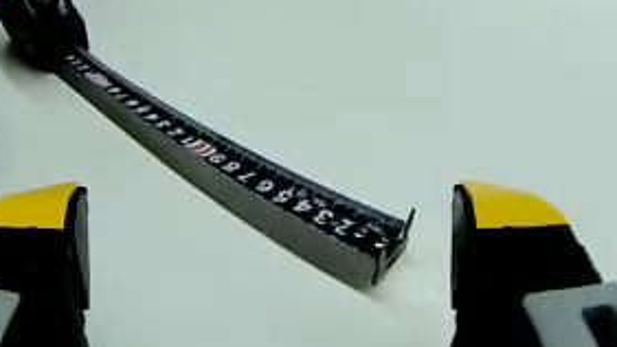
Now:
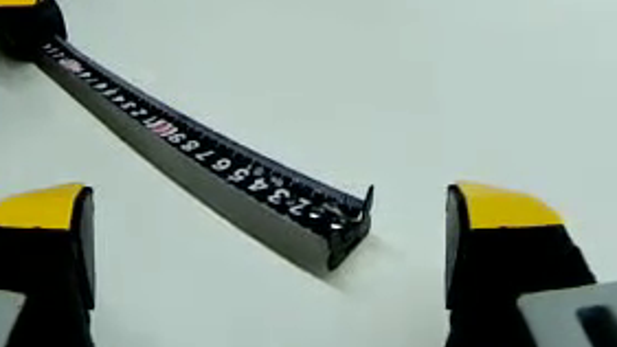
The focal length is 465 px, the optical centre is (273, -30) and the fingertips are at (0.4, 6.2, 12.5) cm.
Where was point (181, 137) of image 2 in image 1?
[220, 158]
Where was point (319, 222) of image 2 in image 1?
[364, 242]
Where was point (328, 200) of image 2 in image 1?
[370, 221]
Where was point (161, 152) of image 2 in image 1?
[202, 172]
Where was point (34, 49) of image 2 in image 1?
[55, 60]
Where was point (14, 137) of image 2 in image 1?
[33, 146]
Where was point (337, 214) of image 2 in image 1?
[379, 233]
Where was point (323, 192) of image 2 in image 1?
[365, 213]
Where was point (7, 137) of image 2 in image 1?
[26, 146]
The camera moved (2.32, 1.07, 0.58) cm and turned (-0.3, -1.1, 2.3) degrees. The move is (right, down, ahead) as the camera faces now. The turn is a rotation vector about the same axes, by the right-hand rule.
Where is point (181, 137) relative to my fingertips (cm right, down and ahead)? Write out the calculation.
Same point in image 1: (220, 158)
Lens distortion: large, but it mostly cancels out here
Without the rotation = (220, 158) rotated by (0.3, 1.1, -2.3) degrees = (237, 157)
Parallax in x = 237 - 181 = 56 px
Pixels from centre = 237 - 273 = -36 px
Depth = (focal length * move right - pixels from centre * move ahead) / parallax = (465 * 2.32 - (-36) * 0.58) / 56 = (1078.8 - (-20.88)) / 56 = 1099.68 / 56 = 19.6 cm
Right of the camera ≈ -4.1 cm
Down from the camera ≈ 7.5 cm
From the fingertips = (right, down, depth) - fingertips = (-4.1, 7.5, 19.6) - (0.4, 6.2, 12.5) = (-4.5, 1.3, 7.1) cm
Would closing now pinch that exact spot? no
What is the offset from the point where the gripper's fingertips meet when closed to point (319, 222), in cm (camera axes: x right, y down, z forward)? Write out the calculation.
Same point in image 1: (364, 242)
Lens distortion: too large to triangulate
Estimated depth ≈ 13.6 cm
Right of the camera ≈ 1.5 cm
Down from the camera ≈ 8.3 cm
From the fingertips = (right, down, depth) - fingertips = (1.5, 8.3, 13.6) - (0.4, 6.2, 12.5) = (1.1, 2.1, 1.1) cm
Would closing now pinch that exact spot? no
